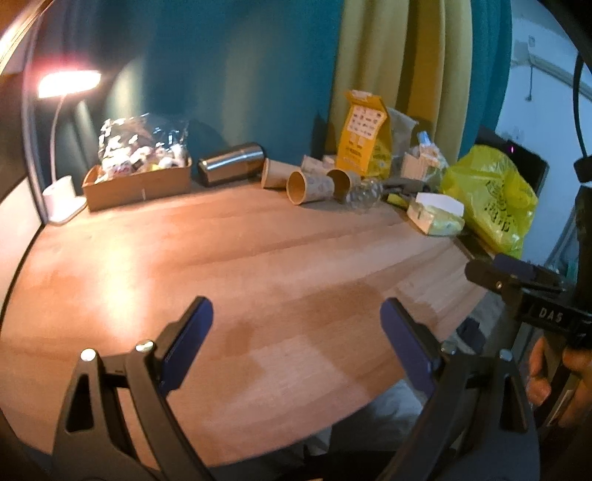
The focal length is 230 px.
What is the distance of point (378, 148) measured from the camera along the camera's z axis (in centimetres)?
53.2

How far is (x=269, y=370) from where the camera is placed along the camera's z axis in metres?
0.19

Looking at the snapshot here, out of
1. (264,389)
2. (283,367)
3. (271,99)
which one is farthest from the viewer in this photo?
(271,99)

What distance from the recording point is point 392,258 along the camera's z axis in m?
0.36

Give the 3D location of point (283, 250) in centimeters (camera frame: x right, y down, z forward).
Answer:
(-1.7, 1.4, 34.4)

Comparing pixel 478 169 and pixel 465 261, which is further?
pixel 478 169

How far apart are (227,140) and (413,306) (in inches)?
22.38

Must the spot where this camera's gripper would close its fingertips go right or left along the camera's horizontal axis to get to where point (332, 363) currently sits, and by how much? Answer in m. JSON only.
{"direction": "right", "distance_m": 0.039}

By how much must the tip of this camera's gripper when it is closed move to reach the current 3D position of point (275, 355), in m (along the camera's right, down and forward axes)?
(-0.018, 0.080, 0.076)

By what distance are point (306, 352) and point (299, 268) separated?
0.418 feet

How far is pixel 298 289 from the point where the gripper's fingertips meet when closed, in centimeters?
15.7

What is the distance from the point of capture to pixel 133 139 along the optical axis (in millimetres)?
363

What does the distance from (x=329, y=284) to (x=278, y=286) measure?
0.07 metres

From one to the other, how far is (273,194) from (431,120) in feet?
1.99

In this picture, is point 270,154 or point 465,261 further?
point 270,154

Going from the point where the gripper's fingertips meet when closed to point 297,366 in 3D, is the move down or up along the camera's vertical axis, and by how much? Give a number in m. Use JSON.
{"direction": "down", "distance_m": 0.088}

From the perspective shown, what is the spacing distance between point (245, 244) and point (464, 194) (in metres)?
0.49

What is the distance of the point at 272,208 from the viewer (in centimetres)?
44.2

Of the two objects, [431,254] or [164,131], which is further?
[164,131]

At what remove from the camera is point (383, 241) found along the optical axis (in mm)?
399

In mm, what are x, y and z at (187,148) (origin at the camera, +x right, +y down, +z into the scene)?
(-271, -235, 501)

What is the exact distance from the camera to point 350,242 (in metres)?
0.38

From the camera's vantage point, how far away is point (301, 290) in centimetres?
28.4

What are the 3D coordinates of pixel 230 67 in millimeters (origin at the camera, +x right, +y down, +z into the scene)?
(-155, -421, 421)

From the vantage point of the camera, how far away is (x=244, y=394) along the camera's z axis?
168mm

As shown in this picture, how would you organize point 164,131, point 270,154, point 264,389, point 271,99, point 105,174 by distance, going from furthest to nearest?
point 270,154, point 271,99, point 164,131, point 105,174, point 264,389

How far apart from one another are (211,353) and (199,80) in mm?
556
